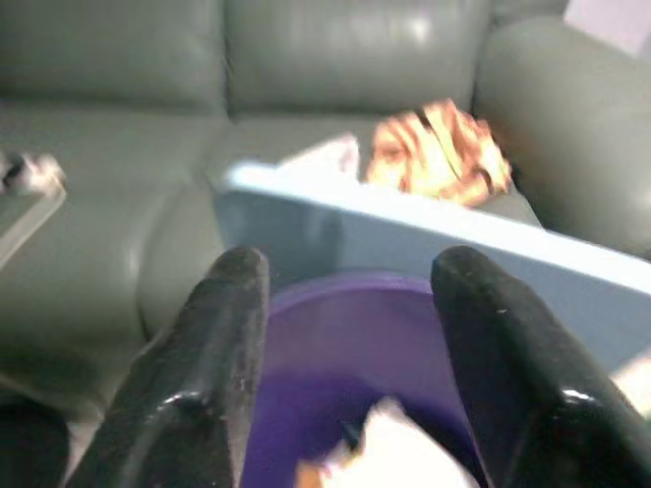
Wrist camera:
between pixel [406, 128] and pixel [402, 246] which is further from camera
pixel [406, 128]

Which is nearest the camera out of pixel [401, 246] and pixel [111, 89]?
pixel [401, 246]

What's the camera depth reading for pixel [318, 121], in inches? Number only.
32.5

Give me the range from the camera to pixel [262, 54]. Use inches. Number only.
32.3

